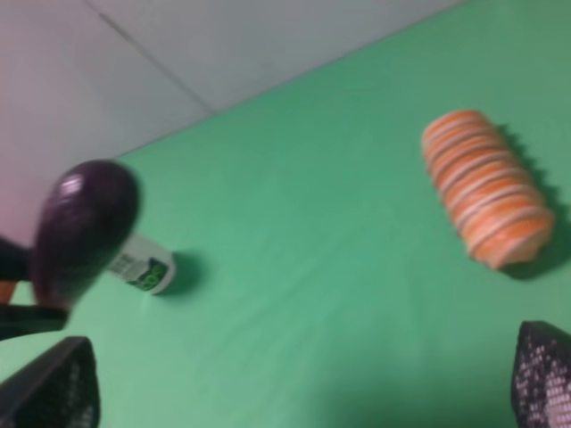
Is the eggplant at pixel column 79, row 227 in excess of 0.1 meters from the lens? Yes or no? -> Yes
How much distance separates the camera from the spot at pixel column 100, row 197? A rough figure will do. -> About 24 centimeters
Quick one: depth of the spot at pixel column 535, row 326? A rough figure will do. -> About 11 centimeters
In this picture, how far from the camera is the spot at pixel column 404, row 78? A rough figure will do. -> About 56 centimeters
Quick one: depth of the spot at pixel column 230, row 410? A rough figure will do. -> About 46 centimeters
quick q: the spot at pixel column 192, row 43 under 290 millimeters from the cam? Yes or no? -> No
